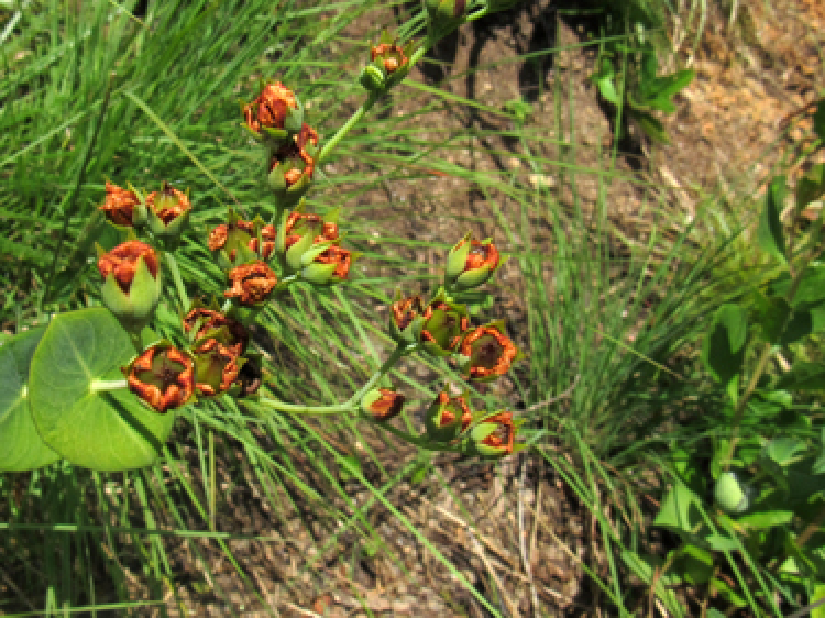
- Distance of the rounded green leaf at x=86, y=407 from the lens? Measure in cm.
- Estimated at 20.1 cm.
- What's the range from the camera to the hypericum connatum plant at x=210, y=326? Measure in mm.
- It's about 190 mm away.
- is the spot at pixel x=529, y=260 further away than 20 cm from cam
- Yep
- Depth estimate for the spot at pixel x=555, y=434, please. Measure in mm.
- Its depth is about 325 mm.
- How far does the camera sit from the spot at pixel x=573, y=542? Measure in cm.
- That's 32.9 cm.
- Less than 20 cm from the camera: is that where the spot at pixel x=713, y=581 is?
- Nope
